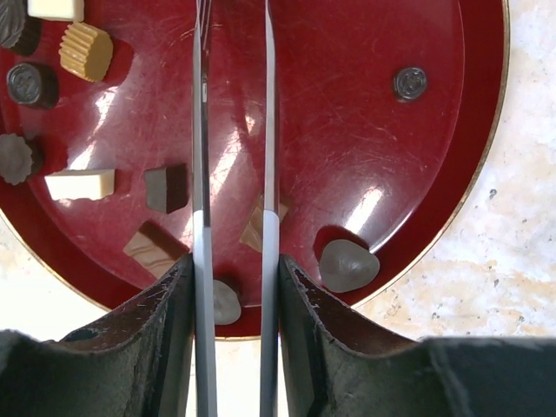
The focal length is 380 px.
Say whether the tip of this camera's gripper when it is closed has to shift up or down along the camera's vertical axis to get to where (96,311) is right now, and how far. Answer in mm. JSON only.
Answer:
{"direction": "down", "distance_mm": 52}

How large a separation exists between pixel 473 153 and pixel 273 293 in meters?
0.141

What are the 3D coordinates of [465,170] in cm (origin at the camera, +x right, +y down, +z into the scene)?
(10.0, -2.0, 20.8)

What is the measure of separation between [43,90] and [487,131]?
0.814 feet

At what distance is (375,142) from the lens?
0.225m

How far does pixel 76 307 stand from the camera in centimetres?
25.7

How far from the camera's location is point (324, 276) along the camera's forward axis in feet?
0.743

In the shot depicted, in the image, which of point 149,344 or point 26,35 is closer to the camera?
point 149,344

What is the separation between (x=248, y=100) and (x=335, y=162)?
0.210 ft

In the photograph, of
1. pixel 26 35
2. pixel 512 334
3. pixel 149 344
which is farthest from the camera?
pixel 512 334

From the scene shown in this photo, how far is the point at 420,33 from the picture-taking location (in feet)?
0.698

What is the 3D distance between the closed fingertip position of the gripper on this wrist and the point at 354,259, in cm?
9.3

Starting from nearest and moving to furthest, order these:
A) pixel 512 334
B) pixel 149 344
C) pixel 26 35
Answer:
pixel 149 344 → pixel 26 35 → pixel 512 334

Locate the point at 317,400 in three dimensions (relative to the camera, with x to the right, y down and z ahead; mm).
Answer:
(7, 34, 67)

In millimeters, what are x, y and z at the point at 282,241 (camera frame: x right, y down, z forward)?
(3, 21, 238)

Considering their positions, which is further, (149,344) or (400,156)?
(400,156)

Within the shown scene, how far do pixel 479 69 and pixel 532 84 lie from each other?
38 mm

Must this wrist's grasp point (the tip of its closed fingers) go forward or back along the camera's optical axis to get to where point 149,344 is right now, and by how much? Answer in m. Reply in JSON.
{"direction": "back", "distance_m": 0.079}

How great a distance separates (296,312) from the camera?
0.095 meters

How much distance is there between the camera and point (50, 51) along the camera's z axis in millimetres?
219

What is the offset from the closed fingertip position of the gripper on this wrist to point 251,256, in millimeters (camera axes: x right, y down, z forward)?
(-2, 9, 92)

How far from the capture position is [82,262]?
23.9cm

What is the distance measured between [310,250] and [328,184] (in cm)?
4.3

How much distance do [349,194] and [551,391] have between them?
0.658ft

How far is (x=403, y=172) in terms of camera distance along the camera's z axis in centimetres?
22.8

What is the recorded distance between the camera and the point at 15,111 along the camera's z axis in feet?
0.747

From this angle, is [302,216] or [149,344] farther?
[302,216]
